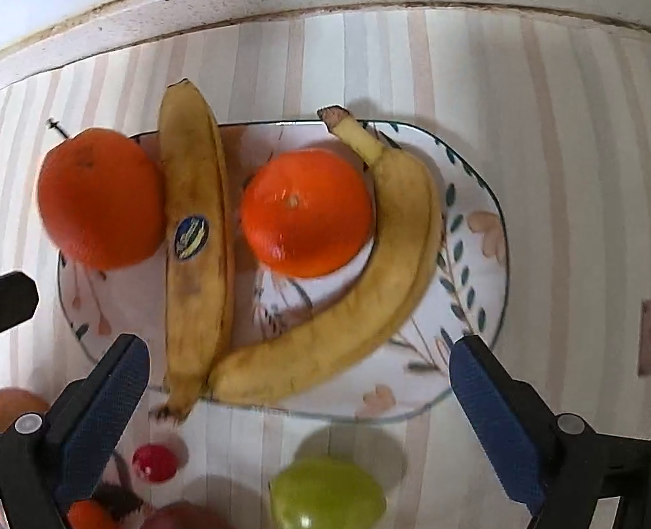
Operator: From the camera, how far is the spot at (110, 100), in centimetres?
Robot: 27.3 cm.
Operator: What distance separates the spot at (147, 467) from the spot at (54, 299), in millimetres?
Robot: 150 mm.
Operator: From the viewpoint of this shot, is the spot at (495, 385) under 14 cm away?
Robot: Yes.
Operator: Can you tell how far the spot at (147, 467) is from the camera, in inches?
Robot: 8.6 in.
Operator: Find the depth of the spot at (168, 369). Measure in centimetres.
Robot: 19.7 cm.
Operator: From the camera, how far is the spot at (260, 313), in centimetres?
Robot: 22.9 cm.
